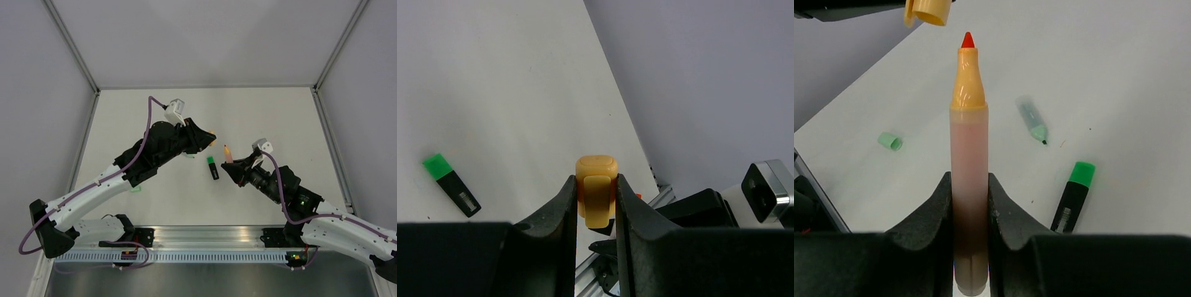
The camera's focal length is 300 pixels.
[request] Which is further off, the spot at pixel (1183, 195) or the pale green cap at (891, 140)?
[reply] The pale green cap at (891, 140)
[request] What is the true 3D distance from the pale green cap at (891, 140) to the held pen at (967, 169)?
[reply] ~43.9 centimeters
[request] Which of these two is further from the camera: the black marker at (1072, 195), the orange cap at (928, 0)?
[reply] The black marker
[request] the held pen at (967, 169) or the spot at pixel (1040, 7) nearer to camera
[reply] The held pen at (967, 169)
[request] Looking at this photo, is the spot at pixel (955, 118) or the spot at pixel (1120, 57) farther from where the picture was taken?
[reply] The spot at pixel (1120, 57)
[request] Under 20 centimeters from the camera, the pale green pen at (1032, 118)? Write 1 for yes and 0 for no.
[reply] 0
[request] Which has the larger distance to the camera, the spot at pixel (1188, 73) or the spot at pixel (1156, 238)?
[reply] The spot at pixel (1188, 73)
